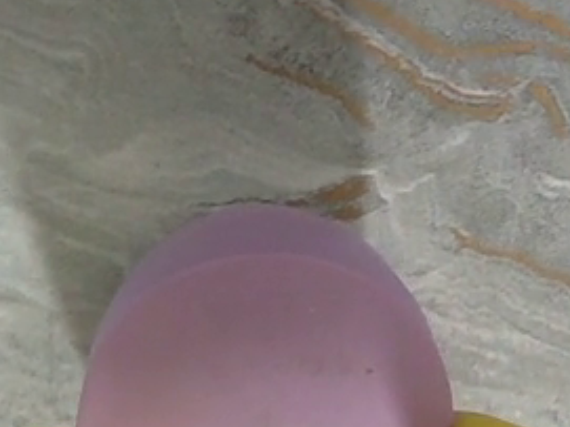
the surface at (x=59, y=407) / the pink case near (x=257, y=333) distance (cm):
4.6
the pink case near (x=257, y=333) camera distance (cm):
8.2
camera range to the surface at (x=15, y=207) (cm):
10.6
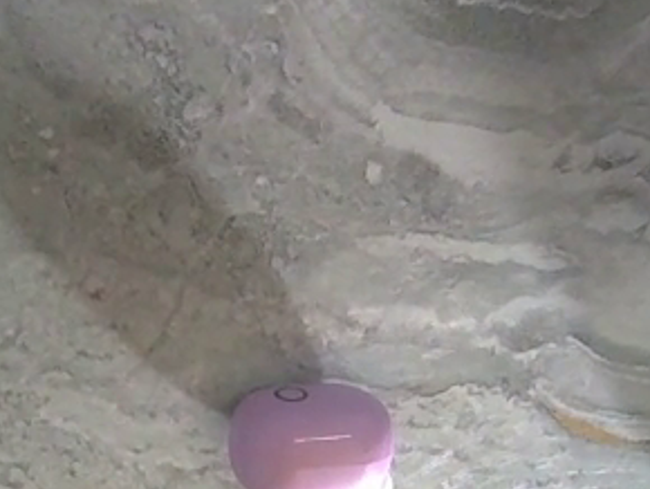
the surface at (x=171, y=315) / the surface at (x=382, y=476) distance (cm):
3.4
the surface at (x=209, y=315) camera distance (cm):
11.1
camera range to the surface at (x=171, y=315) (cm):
10.9
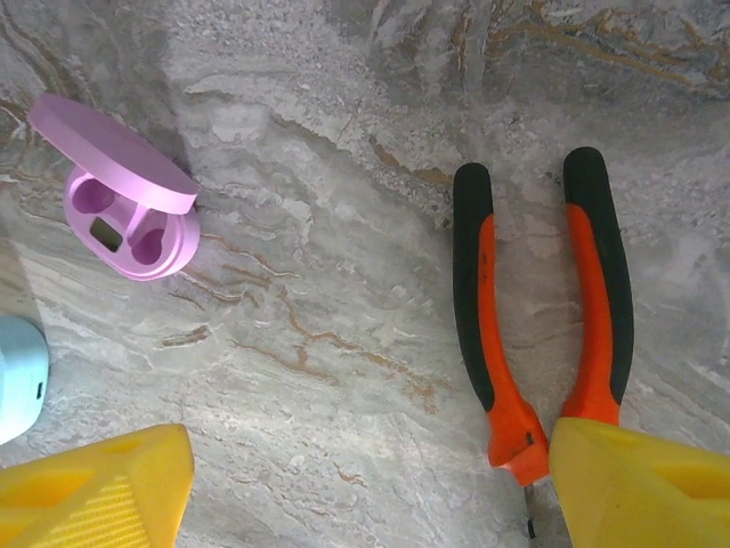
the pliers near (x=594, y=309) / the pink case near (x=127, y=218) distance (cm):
17.1
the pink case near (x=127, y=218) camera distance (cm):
17.2
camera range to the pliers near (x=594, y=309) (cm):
14.0
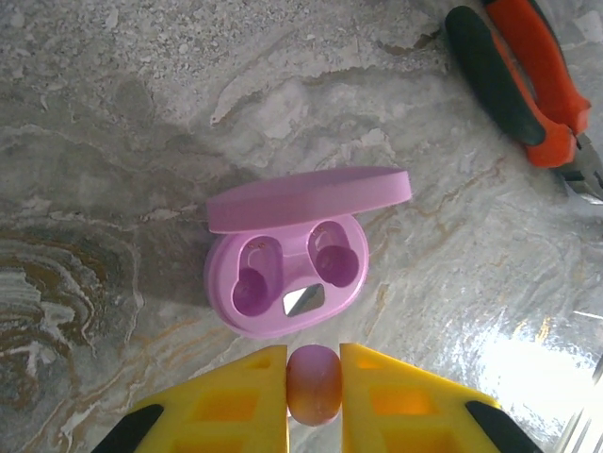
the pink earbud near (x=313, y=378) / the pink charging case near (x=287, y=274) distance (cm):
4.3
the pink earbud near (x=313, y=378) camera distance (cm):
8.2
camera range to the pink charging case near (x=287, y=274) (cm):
12.0
